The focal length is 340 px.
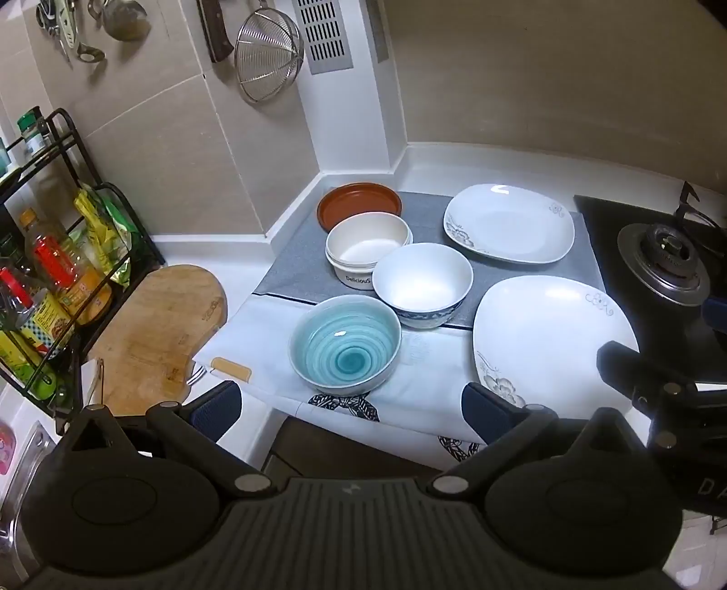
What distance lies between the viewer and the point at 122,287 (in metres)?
0.550

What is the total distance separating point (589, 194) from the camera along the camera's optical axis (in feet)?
1.768

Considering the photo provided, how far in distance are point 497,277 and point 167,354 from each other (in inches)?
18.72

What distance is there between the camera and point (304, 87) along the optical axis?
51.2 cm

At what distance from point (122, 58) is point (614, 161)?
3.061 ft

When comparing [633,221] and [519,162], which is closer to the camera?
[633,221]

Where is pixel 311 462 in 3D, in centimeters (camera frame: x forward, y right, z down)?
(34.1, -4.7, 17.6)

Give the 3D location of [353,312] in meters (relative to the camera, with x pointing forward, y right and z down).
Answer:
(0.383, -0.002, 0.011)

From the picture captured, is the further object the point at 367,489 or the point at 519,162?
the point at 519,162

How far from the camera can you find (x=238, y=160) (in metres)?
0.427

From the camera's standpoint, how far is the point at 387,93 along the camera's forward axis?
0.534m

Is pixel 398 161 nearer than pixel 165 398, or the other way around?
pixel 165 398

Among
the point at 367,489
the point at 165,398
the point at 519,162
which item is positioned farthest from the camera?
the point at 519,162

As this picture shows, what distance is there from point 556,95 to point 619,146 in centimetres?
18.1

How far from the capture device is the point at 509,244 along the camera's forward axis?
46.7 centimetres

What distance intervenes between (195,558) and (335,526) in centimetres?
2.4

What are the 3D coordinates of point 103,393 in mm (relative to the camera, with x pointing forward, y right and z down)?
(394, -381, 138)

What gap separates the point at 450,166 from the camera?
0.675 m

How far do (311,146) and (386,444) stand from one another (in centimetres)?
53.7

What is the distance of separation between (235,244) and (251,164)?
14.3cm

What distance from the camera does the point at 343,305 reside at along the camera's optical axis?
38.2cm

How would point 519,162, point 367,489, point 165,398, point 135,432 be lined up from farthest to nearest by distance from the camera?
1. point 519,162
2. point 165,398
3. point 135,432
4. point 367,489

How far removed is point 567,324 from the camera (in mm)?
349
